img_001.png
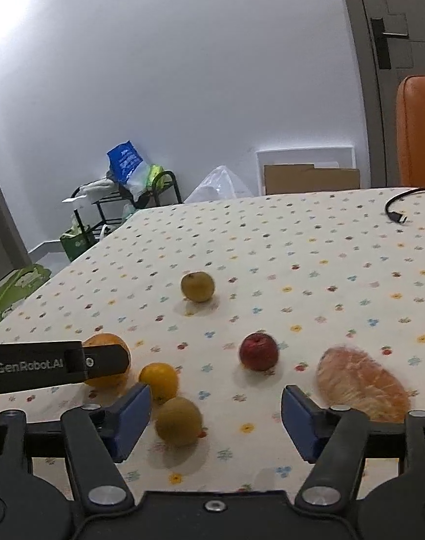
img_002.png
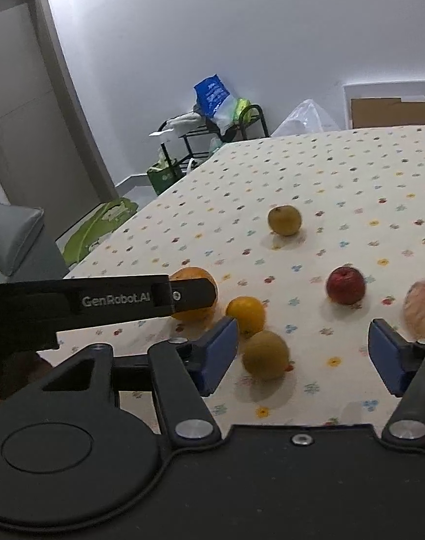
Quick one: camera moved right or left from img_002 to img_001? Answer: Right.
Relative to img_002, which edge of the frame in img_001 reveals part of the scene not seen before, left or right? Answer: Right.
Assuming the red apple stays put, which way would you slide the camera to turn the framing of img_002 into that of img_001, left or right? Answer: Right.
